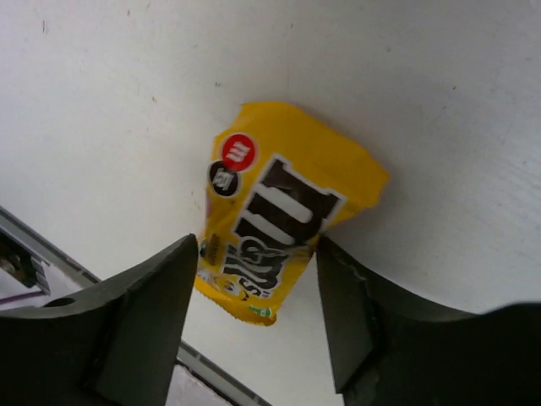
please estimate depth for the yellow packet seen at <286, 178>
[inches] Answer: Looks like 4.2 inches.
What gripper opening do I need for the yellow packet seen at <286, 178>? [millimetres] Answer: I'd say 48 millimetres.
